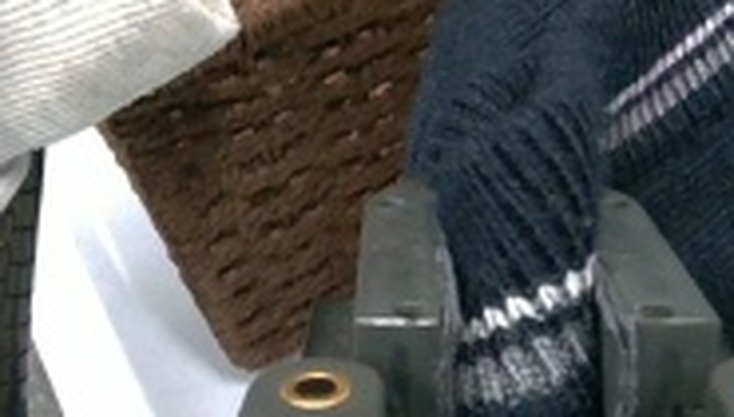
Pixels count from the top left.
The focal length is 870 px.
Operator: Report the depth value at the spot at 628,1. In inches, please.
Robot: 4.2 in.
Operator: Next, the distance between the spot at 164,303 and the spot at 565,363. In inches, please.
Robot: 9.7 in.
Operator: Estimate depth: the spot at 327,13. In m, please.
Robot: 0.213 m.
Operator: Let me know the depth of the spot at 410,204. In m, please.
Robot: 0.099 m.
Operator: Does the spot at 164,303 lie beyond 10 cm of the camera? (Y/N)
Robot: Y.
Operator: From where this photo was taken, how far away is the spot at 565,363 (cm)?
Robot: 8.4 cm.
